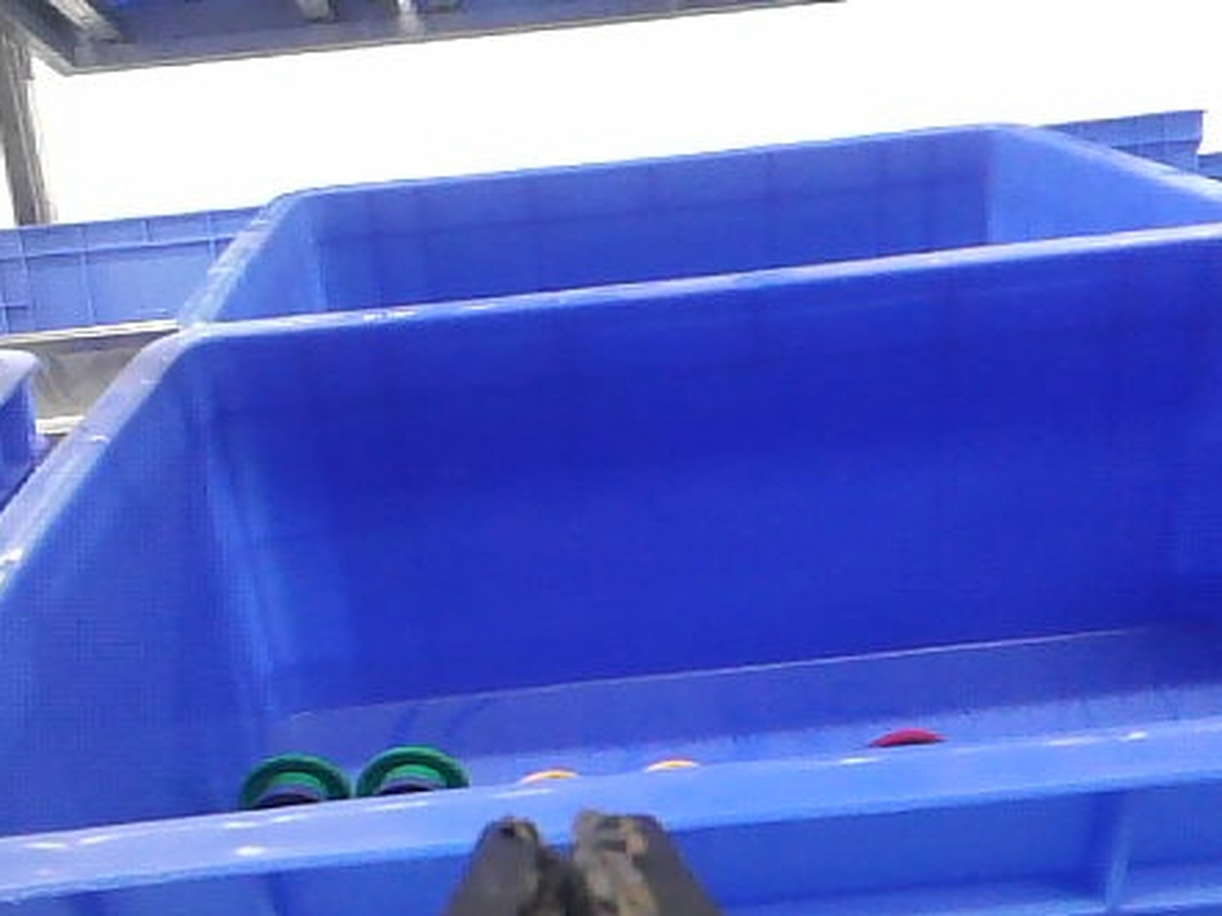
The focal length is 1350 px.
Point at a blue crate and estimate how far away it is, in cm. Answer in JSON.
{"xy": [379, 246], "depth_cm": 78.9}
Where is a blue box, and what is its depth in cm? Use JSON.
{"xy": [1046, 503], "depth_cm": 52.5}
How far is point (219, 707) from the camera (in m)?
0.46
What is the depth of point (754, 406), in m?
0.50
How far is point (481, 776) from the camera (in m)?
0.50
